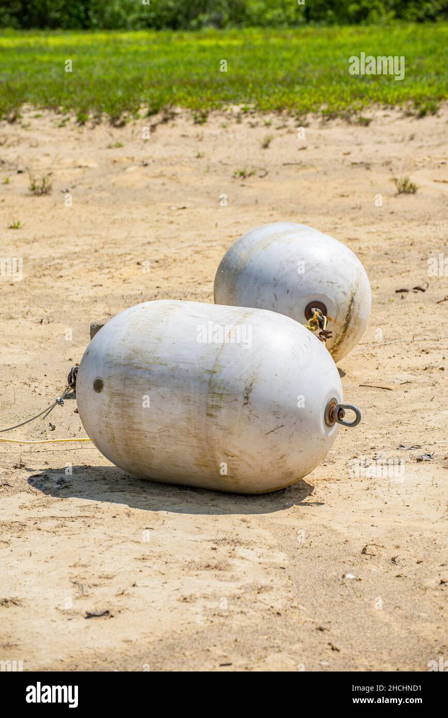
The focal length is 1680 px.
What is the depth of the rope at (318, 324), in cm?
1446.9
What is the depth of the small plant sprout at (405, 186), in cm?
2673.4
